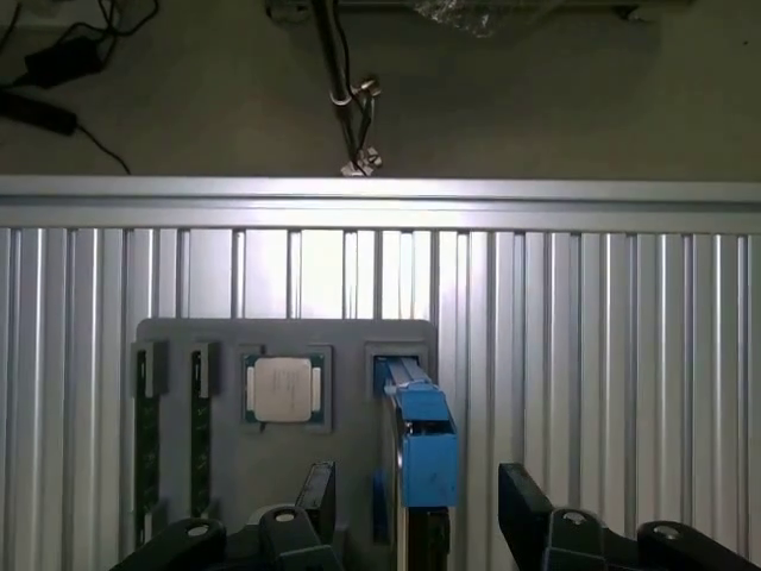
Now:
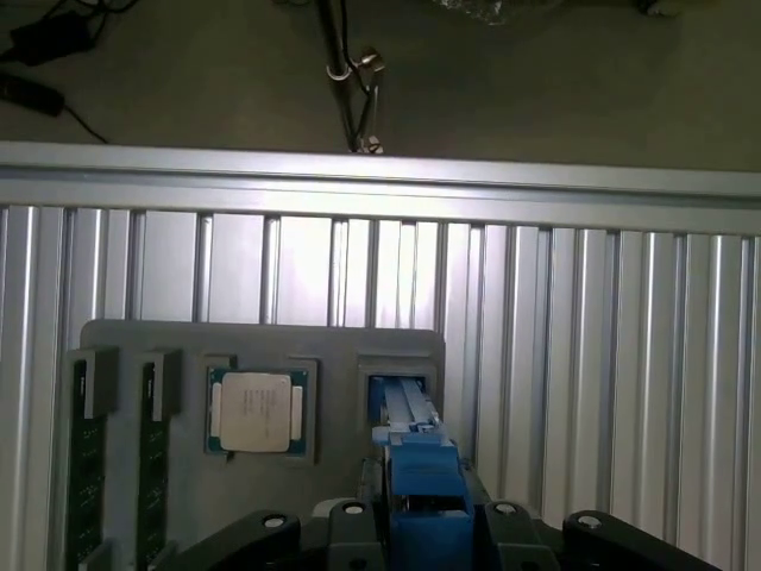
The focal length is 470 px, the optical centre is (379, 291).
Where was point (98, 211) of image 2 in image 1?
[150, 230]
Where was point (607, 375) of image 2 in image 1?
[573, 354]
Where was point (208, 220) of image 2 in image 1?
[240, 235]
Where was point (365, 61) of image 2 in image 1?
[364, 86]
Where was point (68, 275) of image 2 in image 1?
[125, 282]
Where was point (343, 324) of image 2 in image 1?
[355, 316]
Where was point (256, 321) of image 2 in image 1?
[283, 316]
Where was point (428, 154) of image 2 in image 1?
[424, 161]
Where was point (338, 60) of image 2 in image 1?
[340, 87]
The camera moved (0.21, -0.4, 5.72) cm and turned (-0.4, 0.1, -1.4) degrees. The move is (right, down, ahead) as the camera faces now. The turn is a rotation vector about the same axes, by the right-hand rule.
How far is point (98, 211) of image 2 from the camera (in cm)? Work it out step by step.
Same point in image 1: (150, 230)
Lens distortion: small
Without the rotation = (150, 230) rotated by (0.4, -0.1, 1.4) degrees = (150, 221)
Parallax in x = 150 - 98 = 52 px
Pixels from centre = 150 - 379 = -229 px
Depth = (focal length * move right - pixels from centre * move ahead) / parallax = (470 * 0.21 - (-229) * 5.72) / 52 = (98.7 - (-1309.88)) / 52 = 1408.58 / 52 = 27.1 cm
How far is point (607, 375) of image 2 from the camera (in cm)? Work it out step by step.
Same point in image 1: (573, 354)
Lens distortion: small
Without the rotation = (573, 354) rotated by (0.4, -0.1, 1.4) degrees = (570, 355)
Parallax in x = 570 - 607 = -37 px
Pixels from centre = 570 - 379 = 191 px
Depth = (focal length * move right - pixels from centre * move ahead) / parallax = (470 * 0.21 - 191 * 5.72) / (-37) = (98.7 - 1092.52) / (-37) = -993.82 / (-37) = 26.9 cm
